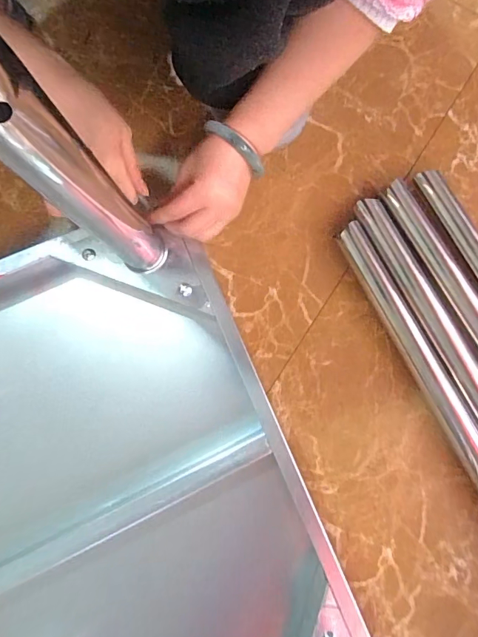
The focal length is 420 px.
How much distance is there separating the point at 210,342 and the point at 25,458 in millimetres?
203

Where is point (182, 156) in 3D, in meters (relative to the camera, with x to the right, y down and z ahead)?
(-0.061, -0.182, 0.449)

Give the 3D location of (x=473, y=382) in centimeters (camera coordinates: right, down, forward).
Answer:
(21.7, 5.6, 37.7)

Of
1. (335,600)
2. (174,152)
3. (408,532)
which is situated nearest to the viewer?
(335,600)

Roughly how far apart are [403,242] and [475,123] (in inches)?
6.93

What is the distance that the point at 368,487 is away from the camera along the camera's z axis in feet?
1.312

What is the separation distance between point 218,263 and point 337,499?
0.810 feet

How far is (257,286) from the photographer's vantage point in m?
0.426

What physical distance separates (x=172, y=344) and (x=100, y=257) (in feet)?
0.374

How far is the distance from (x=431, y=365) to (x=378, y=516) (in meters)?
0.143

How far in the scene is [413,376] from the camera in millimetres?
393

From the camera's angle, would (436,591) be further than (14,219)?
No

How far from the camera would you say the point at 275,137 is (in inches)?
13.81

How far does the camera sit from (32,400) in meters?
0.458

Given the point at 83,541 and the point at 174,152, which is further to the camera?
the point at 174,152

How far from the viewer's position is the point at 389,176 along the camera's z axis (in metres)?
0.419

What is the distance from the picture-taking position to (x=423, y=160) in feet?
1.369

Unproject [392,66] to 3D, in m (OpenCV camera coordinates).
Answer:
(0.180, -0.296, 0.433)

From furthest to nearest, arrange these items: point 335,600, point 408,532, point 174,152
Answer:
point 174,152 → point 408,532 → point 335,600

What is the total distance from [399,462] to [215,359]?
0.196 m

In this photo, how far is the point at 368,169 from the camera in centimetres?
42.3

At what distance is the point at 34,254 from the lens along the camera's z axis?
40.6 cm

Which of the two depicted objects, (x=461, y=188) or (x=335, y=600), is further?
(x=461, y=188)
